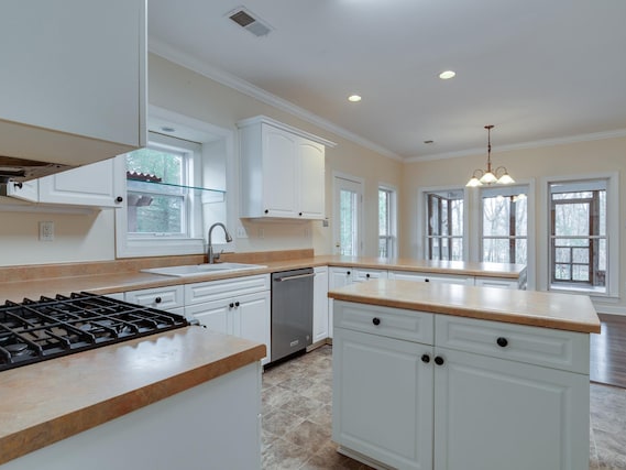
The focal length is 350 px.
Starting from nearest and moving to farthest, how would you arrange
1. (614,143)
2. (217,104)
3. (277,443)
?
1. (277,443)
2. (217,104)
3. (614,143)

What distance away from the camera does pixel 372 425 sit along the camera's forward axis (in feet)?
5.58

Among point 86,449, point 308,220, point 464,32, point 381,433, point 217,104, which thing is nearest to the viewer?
point 86,449

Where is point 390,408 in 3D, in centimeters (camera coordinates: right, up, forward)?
(36, -81, 165)

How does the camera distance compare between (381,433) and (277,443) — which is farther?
(277,443)

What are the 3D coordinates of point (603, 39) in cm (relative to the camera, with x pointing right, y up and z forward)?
(220, 148, 268)

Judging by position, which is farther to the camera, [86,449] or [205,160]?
[205,160]

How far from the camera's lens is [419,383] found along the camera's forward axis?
157 cm

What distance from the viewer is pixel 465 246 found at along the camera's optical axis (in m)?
6.17

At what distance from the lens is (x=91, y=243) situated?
2.34m

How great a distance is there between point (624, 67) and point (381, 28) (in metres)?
2.37

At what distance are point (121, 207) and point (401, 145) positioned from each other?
15.2 ft

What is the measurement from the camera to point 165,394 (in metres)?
0.69

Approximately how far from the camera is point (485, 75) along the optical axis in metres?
3.26

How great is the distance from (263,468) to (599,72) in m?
4.16

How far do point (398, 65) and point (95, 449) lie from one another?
328cm

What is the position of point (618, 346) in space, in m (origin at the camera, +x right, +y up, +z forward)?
(3.18, -1.16, 3.69)

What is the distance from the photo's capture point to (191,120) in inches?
115

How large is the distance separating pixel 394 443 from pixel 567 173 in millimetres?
5467

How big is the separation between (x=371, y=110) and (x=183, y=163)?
228 cm

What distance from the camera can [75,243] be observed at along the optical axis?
2.27m

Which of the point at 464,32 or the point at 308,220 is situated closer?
the point at 464,32

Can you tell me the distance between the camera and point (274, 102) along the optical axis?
12.3 feet
